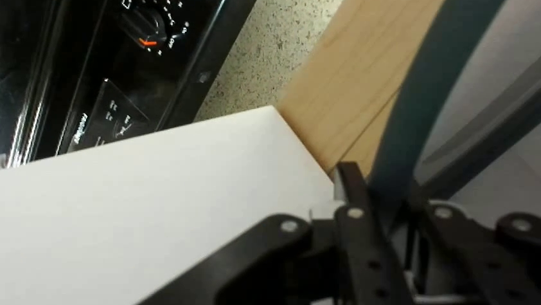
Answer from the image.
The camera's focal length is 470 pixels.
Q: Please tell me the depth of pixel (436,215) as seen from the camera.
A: About 12.6 cm from the camera.
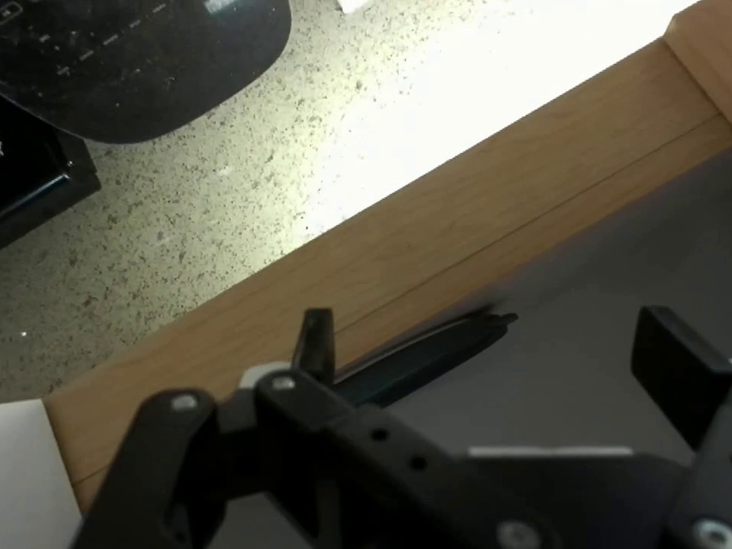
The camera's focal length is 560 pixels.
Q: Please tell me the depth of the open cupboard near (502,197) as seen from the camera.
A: About 29.0 cm from the camera.
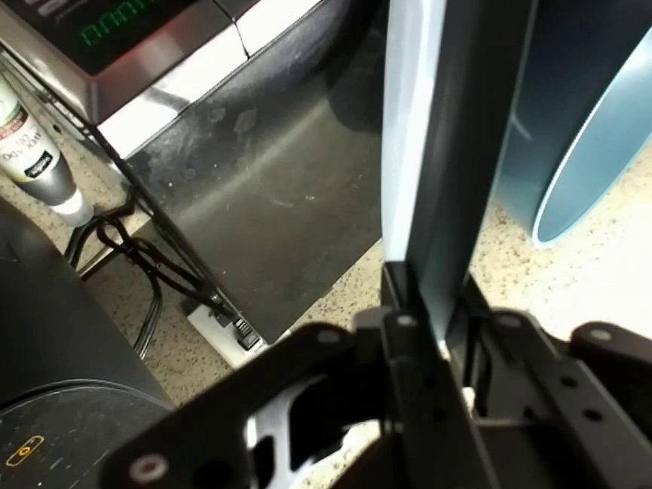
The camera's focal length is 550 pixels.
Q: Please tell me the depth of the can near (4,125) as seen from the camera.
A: About 47.4 cm from the camera.
